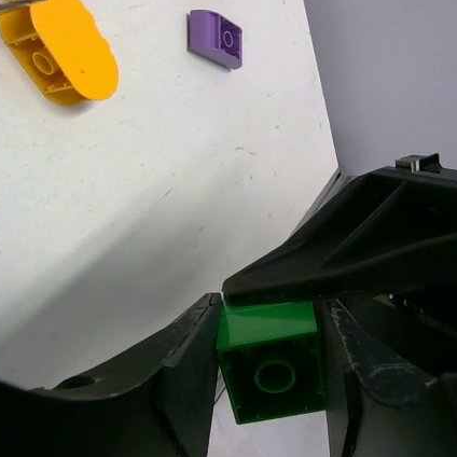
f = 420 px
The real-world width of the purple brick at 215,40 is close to 3.7 cm.
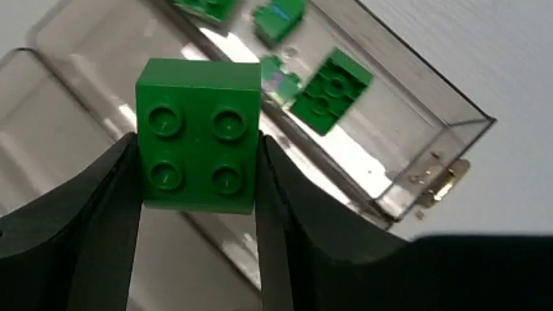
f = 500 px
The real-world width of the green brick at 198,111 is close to 3.2 cm.
